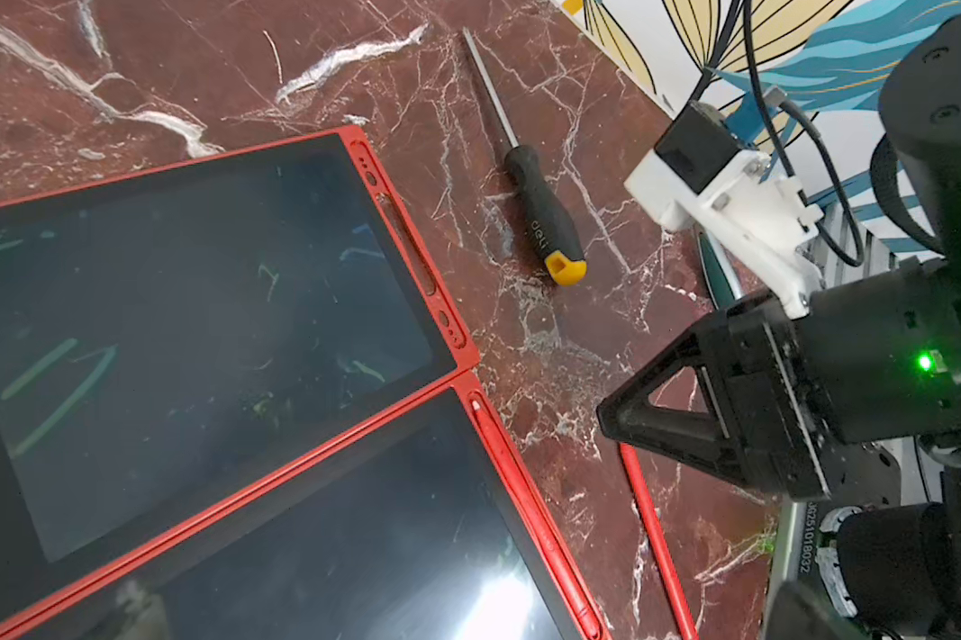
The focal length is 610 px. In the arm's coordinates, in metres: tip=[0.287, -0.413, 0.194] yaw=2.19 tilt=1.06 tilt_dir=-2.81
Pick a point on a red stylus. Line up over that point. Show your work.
Red stylus: at (651, 529)
Going straight down, the gripper lands at: (259, 627)
Offset right in the image ≈ 0.199 m
Offset up in the image ≈ 0.043 m
Image right, in the arm's axes = (cos(yaw), sin(yaw)) = (cos(2.19), sin(2.19)) = (-0.580, 0.814)
Image up, in the arm's axes = (-sin(yaw), cos(yaw)) = (-0.814, -0.580)
Move = offset right · image right + offset up · image up = 0.199 · (-0.580, 0.814) + 0.043 · (-0.814, -0.580) = (-0.150, 0.137) m
Goal = tip + move = (0.287, -0.413) + (-0.150, 0.137) = (0.137, -0.276) m
Length of the move = √((-0.150)² + 0.137²) = 0.203 m
Lined up before the move (within 0.02 m)? 0.203 ≥ 0.02, so no
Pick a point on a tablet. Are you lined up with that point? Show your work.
Tablet: at (122, 346)
Going straight down, the gripper lands at: (259, 627)
Offset right in the image ≈ -0.070 m
Offset up in the image ≈ 0.094 m
Image right, in the arm's axes = (cos(yaw), sin(yaw)) = (cos(2.19), sin(2.19)) = (-0.580, 0.814)
Image up, in the arm's axes = (-sin(yaw), cos(yaw)) = (-0.814, -0.580)
Move = offset right · image right + offset up · image up = -0.070 · (-0.580, 0.814) + 0.094 · (-0.814, -0.580) = (-0.036, -0.112) m
Goal = tip + move = (0.287, -0.413) + (-0.036, -0.112) = (0.251, -0.525) m
Length of the move = √((-0.036)² + (-0.112)²) = 0.118 m
Lined up (within 0.02 m)? 0.118 ≥ 0.02, so no
